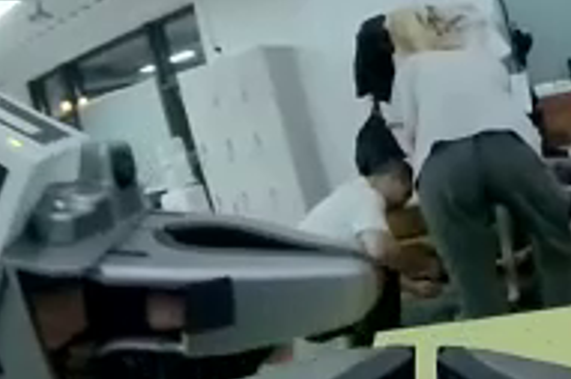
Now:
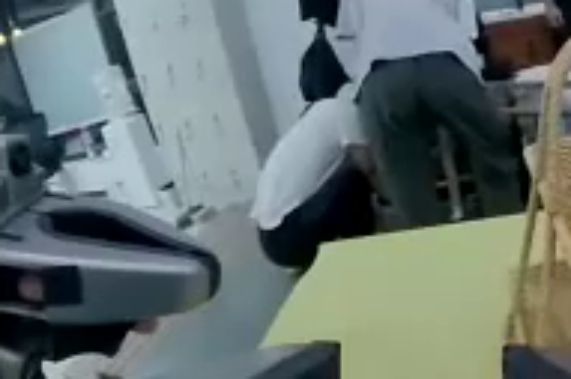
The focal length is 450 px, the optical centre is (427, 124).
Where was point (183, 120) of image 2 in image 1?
[241, 193]
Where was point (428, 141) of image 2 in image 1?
[487, 221]
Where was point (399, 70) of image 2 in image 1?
[459, 151]
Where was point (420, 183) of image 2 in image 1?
[480, 265]
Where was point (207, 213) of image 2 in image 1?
hidden
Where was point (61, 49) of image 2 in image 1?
[125, 119]
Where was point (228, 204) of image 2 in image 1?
hidden
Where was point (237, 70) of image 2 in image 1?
[295, 145]
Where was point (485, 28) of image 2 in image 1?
[539, 101]
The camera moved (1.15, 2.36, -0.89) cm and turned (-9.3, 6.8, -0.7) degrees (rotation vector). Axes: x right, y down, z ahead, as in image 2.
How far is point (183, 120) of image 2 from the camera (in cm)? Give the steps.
Same point in image 1: (241, 193)
Lens distortion: too large to triangulate
Depth ≈ 328.0 cm
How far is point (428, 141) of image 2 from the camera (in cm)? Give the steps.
Same point in image 1: (487, 221)
Lens distortion: small
With the camera's turn undone = (487, 221) rotated by (9.3, -6.8, 0.7) degrees = (432, 146)
Parallax in y = 146 − 141 = 5 px, too small to triangulate
Depth ≈ 126.9 cm
